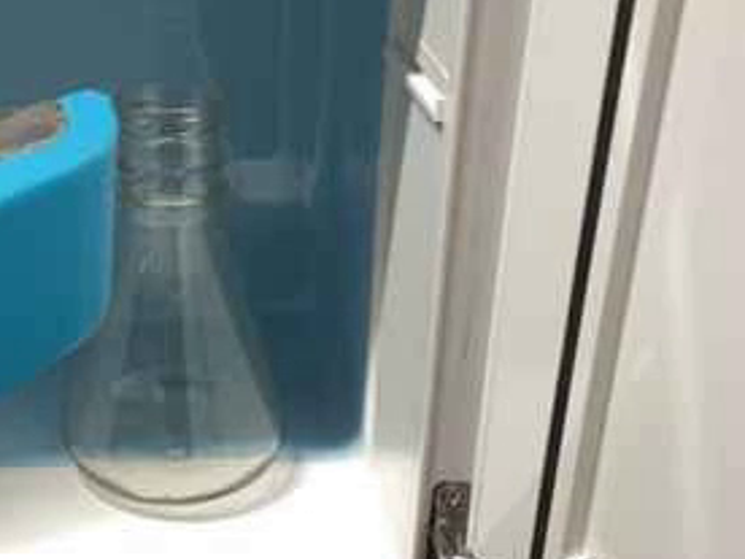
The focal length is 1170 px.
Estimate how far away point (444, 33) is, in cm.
32.6
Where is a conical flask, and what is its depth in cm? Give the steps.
Location: (168, 409)
Opposite edges: (172, 95), (172, 517)
Span in the image = 517 − 95 = 422 px
Actual span ≈ 15.1 cm
Depth = focal length × actual span ÷ span in the image = 1170 × 15.1 ÷ 422 = 41.9 cm
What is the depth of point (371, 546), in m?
0.403
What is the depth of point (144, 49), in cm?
39.5
